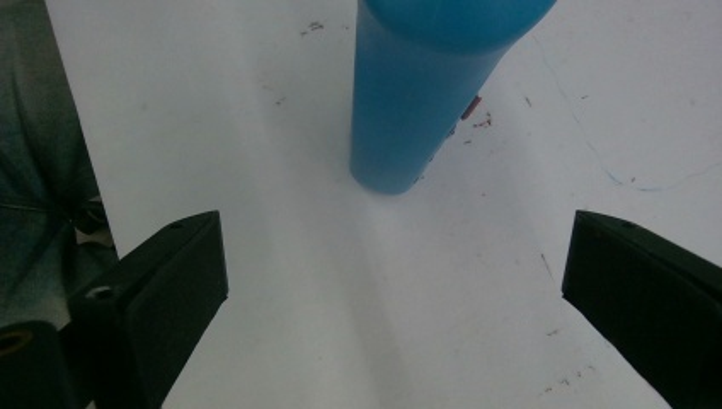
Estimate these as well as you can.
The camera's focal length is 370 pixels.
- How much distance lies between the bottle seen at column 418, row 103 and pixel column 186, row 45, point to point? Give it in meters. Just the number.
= 0.204
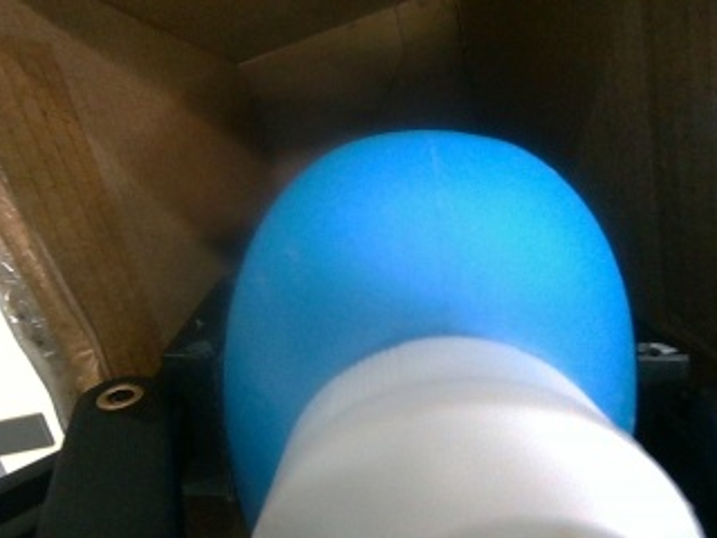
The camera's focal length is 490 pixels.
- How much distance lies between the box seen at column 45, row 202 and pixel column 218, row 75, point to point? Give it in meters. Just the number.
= 0.111
